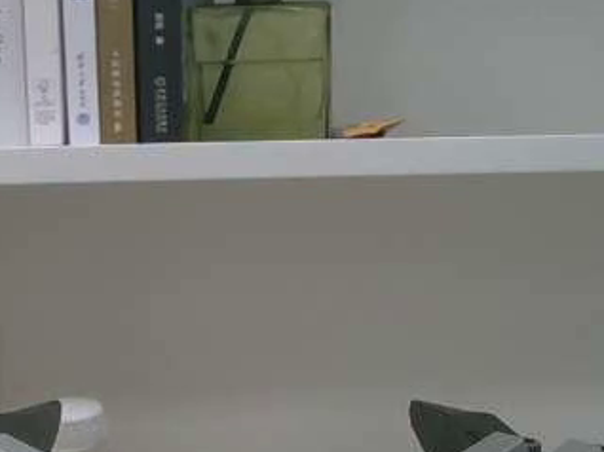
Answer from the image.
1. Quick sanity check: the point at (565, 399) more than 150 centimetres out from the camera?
no
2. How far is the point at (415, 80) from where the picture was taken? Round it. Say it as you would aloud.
sixty-two centimetres
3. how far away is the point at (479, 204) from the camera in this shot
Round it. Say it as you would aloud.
sixty-four centimetres
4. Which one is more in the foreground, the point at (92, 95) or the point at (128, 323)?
the point at (92, 95)
